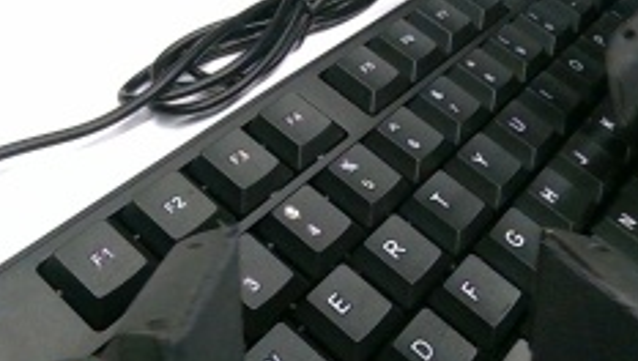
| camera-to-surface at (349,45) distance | 17.4 cm |
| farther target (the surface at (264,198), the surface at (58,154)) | the surface at (58,154) |
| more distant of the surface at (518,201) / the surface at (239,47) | the surface at (239,47) |
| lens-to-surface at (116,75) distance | 17.9 cm |
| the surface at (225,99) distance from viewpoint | 17.0 cm |
